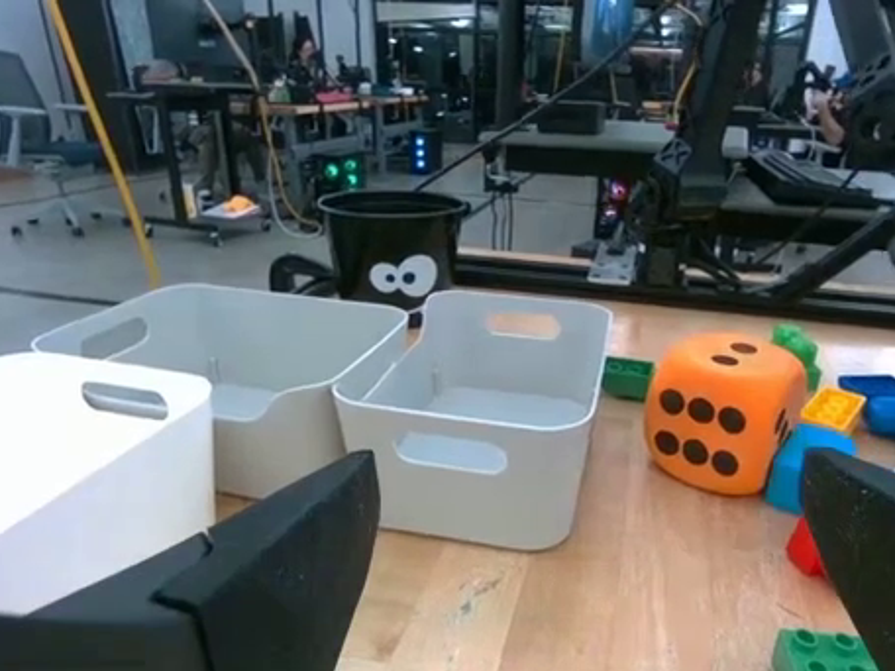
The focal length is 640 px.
To push the orange die near [725, 401] aside, should the gripper travel along the left or right part of the frame?
[A] left
[B] right
B
Which direction, right or left, would the yellow block near [833, 409] travel in this view if relocated farther from the gripper on the same side?
[A] right
[B] left
A
Which way, left or right, should the orange die near [725, 401] be pushed, as seen from the camera, to bring it to the middle of the picture?
[A] left
[B] right
A
